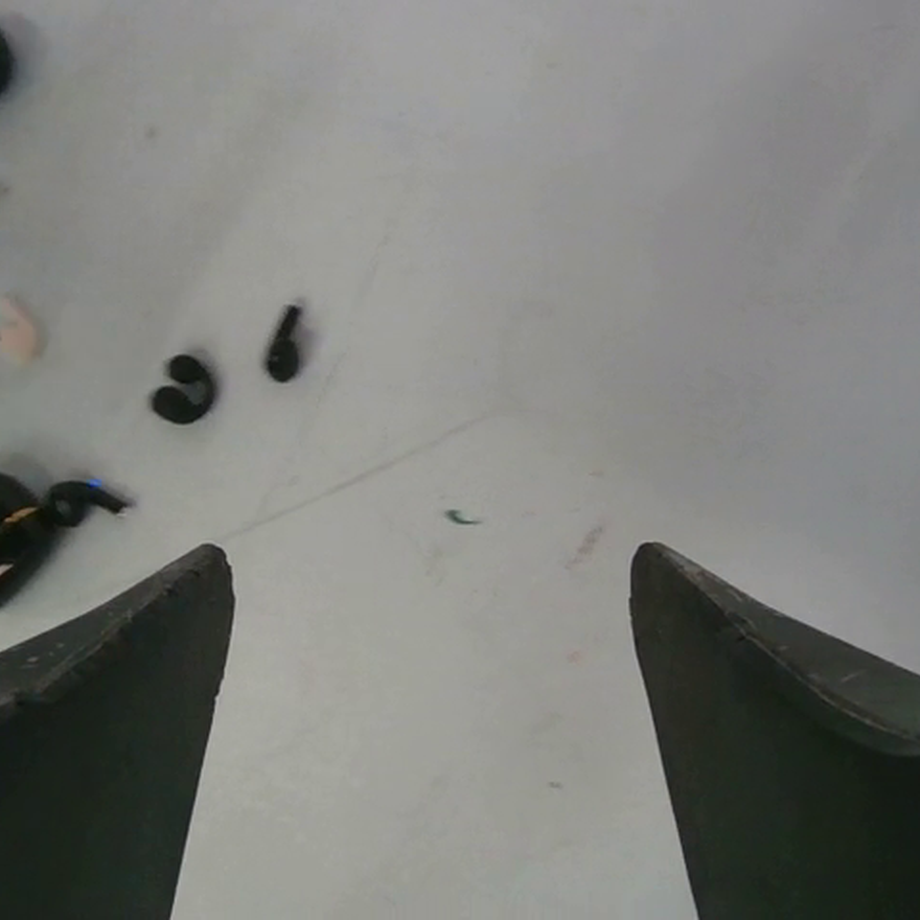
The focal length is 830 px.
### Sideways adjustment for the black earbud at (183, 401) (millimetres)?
Should be 92 millimetres to the left.

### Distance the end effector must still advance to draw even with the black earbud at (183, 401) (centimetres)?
I'd say 13.3 centimetres.

